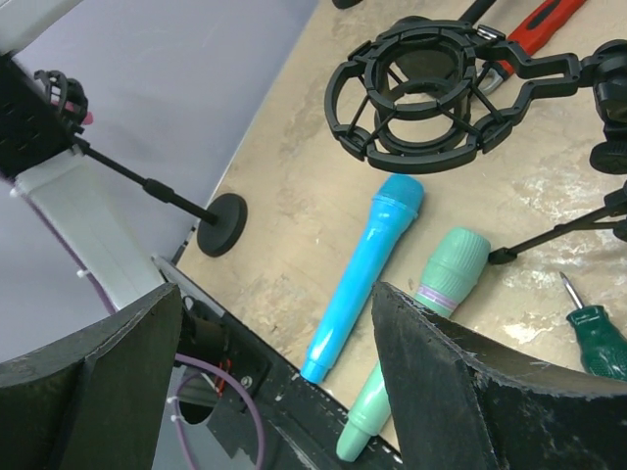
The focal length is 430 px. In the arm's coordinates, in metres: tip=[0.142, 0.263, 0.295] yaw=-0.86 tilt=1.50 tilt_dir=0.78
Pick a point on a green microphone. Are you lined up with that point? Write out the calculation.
Green microphone: at (458, 259)
Where the gripper would land if lowered vertically: (533, 447)
Offset right in the image ≈ 0.003 m
Offset up in the image ≈ 0.140 m
Image right, in the arm's axes = (cos(yaw), sin(yaw)) = (cos(-0.86), sin(-0.86)) = (0.652, -0.758)
Image up, in the arm's axes = (-sin(yaw), cos(yaw)) = (0.758, 0.652)
Move = offset right × image right + offset up × image up = 0.003 × (0.652, -0.758) + 0.140 × (0.758, 0.652) = (0.108, 0.089) m
Target = tip + move = (0.142, 0.263) + (0.108, 0.089) = (0.250, 0.352) m
Length of the move = √(0.108² + 0.089²) = 0.140 m
Lined up (within 0.02 m)? 0.140 ≥ 0.02, so no
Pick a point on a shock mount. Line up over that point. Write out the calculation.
Shock mount: at (423, 41)
Where the gripper would land if lowered vertically: (533, 447)
Offset right in the image ≈ 0.074 m, after correcting for the viewing angle (in raw pixels, the point is left of the landing spot)
Offset up in the image ≈ 0.138 m
Image right, in the arm's axes = (cos(yaw), sin(yaw)) = (cos(-0.86), sin(-0.86)) = (0.652, -0.758)
Image up, in the arm's axes = (-sin(yaw), cos(yaw)) = (0.758, 0.652)
Move = offset right × image right + offset up × image up = 0.074 × (0.652, -0.758) + 0.138 × (0.758, 0.652) = (0.153, 0.034) m
Target = tip + move = (0.142, 0.263) + (0.153, 0.034) = (0.295, 0.297) m
Length of the move = √(0.153² + 0.034²) = 0.157 m
Lined up before moving (within 0.02 m)? 0.157 ≥ 0.02, so no
